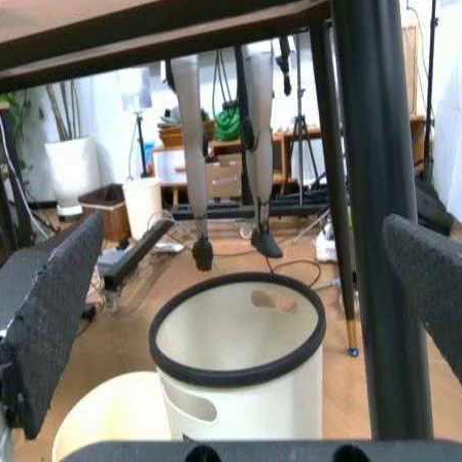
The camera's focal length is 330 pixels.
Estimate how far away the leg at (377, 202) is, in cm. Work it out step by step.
True size ≈ 4.3 cm
Endpoints: (352, 205), (413, 200)
Size in the image = √((413 - 352)² + (205 - 200)²) = 61 px
Depth = focal length × true size / size in the image = 330 × 4.3 / 61 = 23.3 cm
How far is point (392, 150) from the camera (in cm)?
23.5
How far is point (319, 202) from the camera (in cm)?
186.7
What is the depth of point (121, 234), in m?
2.184
